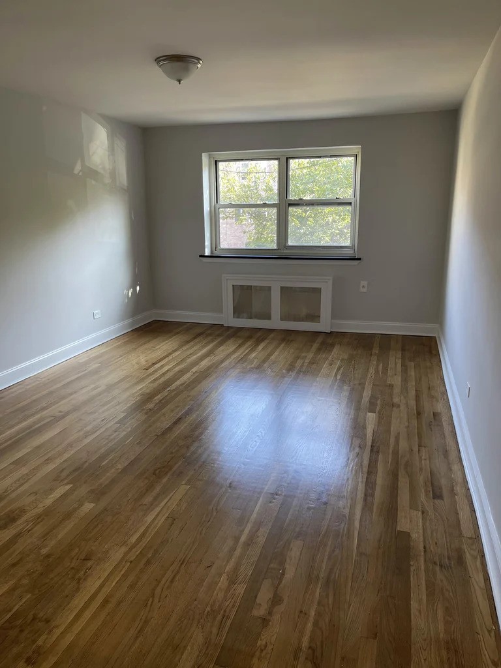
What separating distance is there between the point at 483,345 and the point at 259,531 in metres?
1.43

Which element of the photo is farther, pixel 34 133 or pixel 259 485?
pixel 34 133

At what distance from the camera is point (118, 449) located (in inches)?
112

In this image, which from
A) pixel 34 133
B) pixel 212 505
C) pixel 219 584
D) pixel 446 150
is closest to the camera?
pixel 219 584

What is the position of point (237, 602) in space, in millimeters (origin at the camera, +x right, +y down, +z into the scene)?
(-45, 956, 1742)

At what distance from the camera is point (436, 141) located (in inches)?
193

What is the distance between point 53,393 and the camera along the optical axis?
12.3 feet

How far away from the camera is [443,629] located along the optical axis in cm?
161

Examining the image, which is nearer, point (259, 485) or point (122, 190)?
point (259, 485)

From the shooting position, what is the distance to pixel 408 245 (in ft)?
17.1

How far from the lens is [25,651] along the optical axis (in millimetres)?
1544

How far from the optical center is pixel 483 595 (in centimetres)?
174

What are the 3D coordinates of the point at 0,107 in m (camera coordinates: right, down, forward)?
(-1.88, -1.70, 3.68)

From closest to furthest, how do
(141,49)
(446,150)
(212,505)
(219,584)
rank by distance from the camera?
(219,584) → (212,505) → (141,49) → (446,150)

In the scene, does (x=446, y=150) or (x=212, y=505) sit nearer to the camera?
(x=212, y=505)

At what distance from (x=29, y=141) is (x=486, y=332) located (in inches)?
146

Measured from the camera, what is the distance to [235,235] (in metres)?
5.89

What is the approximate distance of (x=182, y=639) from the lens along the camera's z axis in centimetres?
159

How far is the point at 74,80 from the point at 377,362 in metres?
3.32

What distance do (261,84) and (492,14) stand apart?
1704 mm

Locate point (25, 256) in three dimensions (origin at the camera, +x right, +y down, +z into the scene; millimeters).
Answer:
(-1855, -643, 4039)

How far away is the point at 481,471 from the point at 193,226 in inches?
173

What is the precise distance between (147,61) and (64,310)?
2.38 metres
